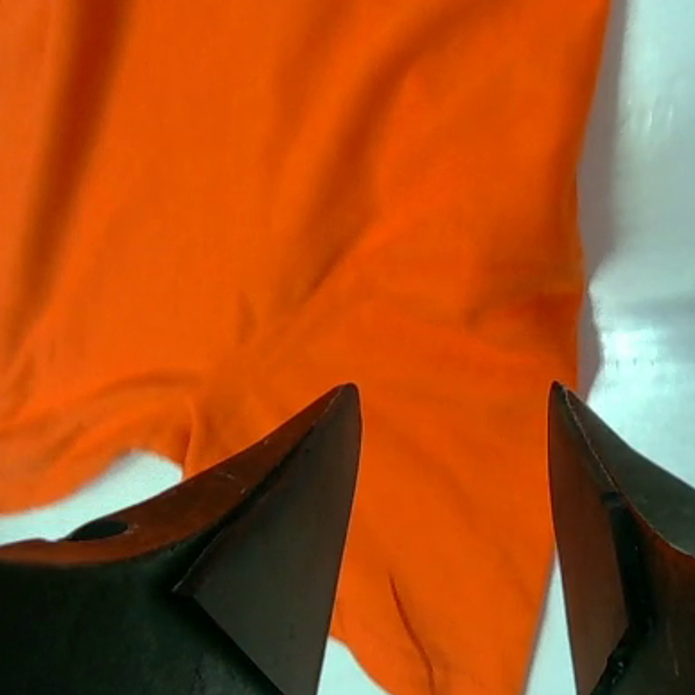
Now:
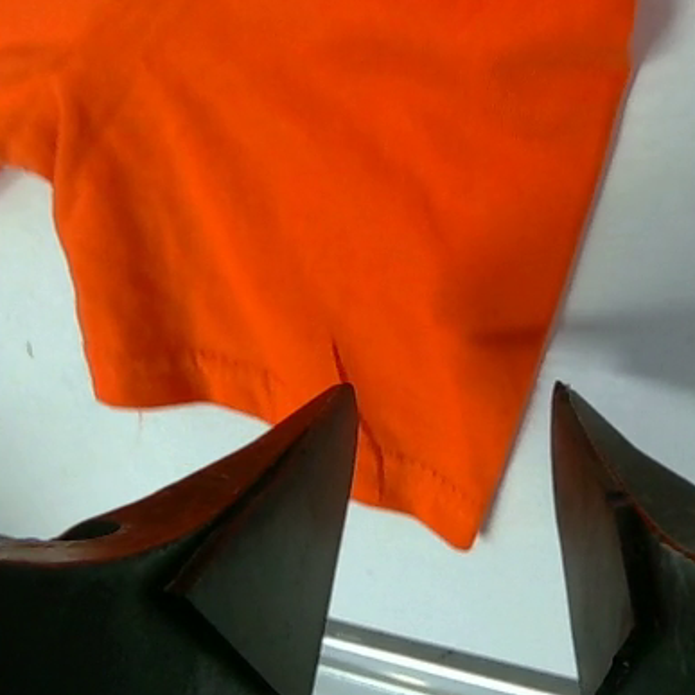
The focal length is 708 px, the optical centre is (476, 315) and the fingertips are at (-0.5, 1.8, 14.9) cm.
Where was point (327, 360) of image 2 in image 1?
[386, 590]
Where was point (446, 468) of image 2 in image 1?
[482, 674]
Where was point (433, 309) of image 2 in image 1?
[465, 552]
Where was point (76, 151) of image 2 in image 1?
[203, 447]
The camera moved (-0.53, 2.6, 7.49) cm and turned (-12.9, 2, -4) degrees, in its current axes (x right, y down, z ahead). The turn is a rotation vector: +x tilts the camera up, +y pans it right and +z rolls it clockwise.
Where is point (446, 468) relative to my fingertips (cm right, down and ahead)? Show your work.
Match in image 1: (482, 674)
Lens distortion: small, but the parallax is too slight for a reliable depth
Depth ≈ 19.4 cm
Right of the camera = (x − centre x) × depth / focal length = (446 − 476) × 19.4 / 708 = -0.8 cm
Down from the camera = (y − centre y) × depth / focal length = (468 − 315) × 19.4 / 708 = 4.2 cm
From the fingertips = (right, down, depth) − fingertips = (-0.8, 4.2, 19.4) − (-0.5, 1.8, 14.9) = (-0.3, 2.4, 4.5) cm
If I closed now, would that point be between the fingertips? no
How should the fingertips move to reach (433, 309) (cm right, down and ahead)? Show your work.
Match in image 1: (465, 552)
Lens distortion: small
Without the rotation = (465, 552) rotated by (12.9, -2, 4) degrees = (431, 383)
Disparity in y = 383 − 309 = 74 px
Pixels from centre = 383 − 315 = 68 px
Depth = (focal length × move down − pixels from centre × move ahead) / disparity = (708 × 2.6 − 68 × 7.49) / 74 = (1840.8 − 509.32) / 74 = 1331.48 / 74 = 18.0 cm
Right of the camera = (x − centre x) × depth / focal length = (433 − 476) × 18.0 / 708 = -1.1 cm
Down from the camera = (y − centre y) × depth / focal length = (309 − 315) × 18.0 / 708 = -0.2 cm
From the fingertips = (right, down, depth) − fingertips = (-1.1, -0.2, 18.0) − (-0.5, 1.8, 14.9) = (-0.6, -2.0, 3.1) cm
If I closed now, would that point be between the fingertips? no
